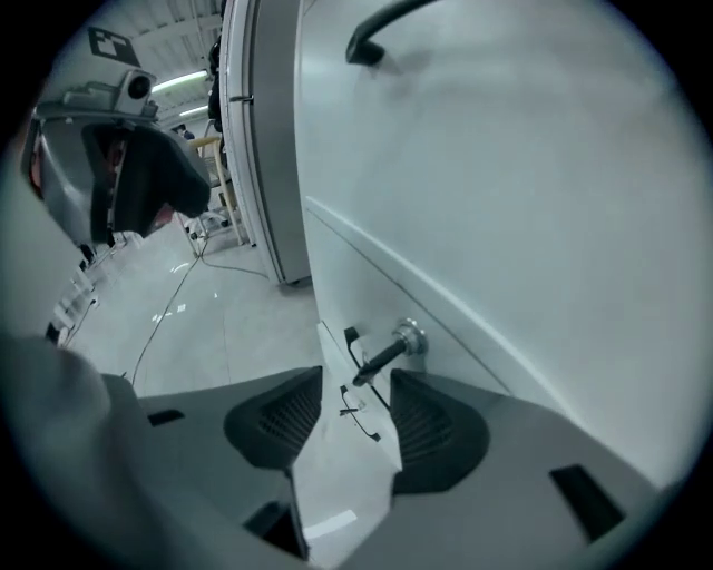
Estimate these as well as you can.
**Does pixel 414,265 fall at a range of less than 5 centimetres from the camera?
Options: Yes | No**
No

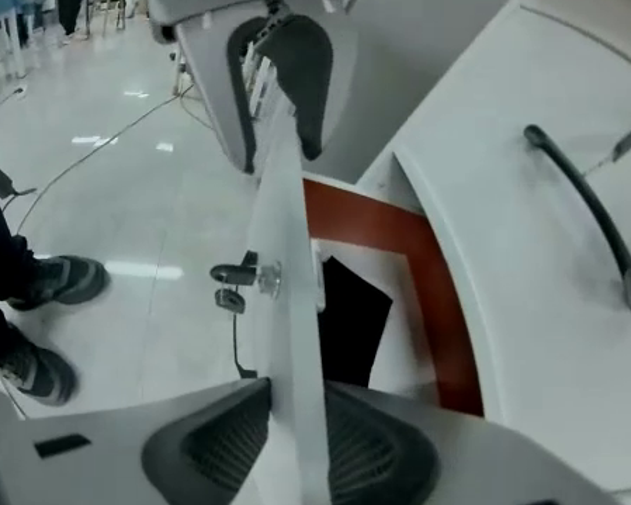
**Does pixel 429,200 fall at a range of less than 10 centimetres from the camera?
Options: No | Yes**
No

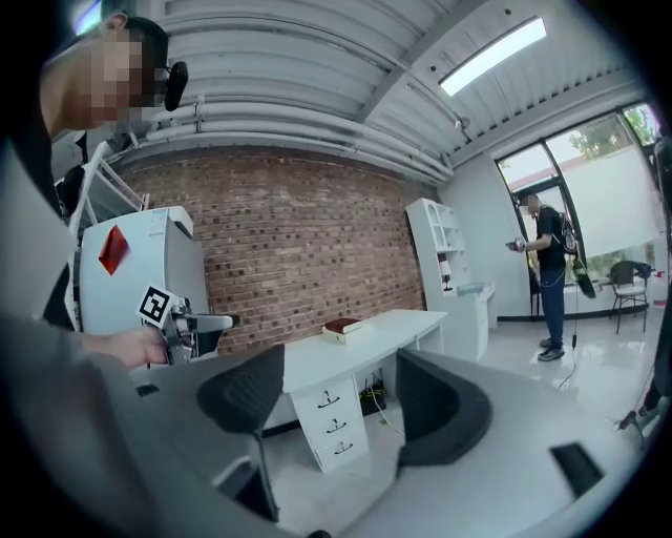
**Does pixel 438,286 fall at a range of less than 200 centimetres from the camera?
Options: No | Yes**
Yes

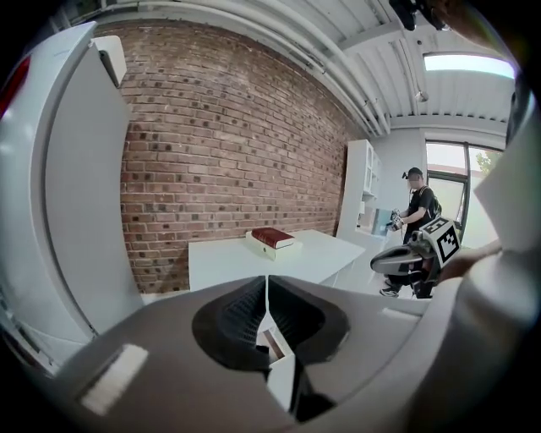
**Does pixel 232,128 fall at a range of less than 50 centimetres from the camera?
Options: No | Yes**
No

